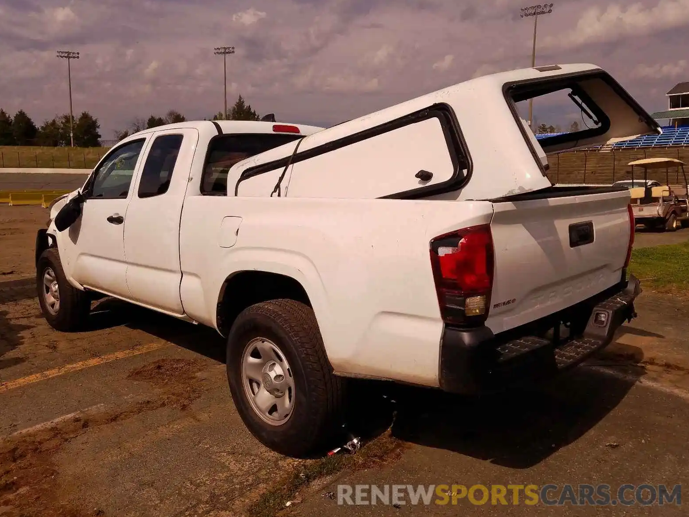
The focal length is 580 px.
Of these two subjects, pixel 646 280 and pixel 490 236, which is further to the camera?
pixel 646 280

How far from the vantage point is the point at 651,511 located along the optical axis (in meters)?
2.78

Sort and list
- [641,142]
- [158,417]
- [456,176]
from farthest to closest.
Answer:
[641,142]
[158,417]
[456,176]

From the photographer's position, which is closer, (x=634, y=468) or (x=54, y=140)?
(x=634, y=468)

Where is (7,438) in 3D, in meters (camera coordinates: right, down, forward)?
(-2.10, 1.12, 3.64)

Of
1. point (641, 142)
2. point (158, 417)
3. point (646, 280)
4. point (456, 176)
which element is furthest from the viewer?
point (641, 142)

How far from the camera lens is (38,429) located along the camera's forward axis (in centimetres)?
377

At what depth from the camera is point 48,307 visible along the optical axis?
6091 millimetres

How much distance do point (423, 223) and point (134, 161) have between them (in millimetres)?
3216

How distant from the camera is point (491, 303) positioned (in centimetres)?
269

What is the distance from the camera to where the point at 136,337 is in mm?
5772

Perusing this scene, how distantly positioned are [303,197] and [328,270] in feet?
1.82

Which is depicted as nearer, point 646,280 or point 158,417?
point 158,417

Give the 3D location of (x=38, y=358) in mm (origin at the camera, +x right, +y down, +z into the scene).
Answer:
(-2686, 882, 5127)

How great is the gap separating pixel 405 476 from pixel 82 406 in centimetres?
240

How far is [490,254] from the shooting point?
263cm

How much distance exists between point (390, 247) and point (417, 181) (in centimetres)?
69

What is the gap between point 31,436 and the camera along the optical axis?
367 centimetres

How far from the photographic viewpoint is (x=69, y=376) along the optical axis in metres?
4.70

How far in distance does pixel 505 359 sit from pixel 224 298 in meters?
1.87

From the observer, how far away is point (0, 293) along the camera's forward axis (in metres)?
7.69

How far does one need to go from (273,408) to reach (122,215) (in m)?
2.31

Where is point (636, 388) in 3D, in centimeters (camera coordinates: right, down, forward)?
(216, 96, 430)
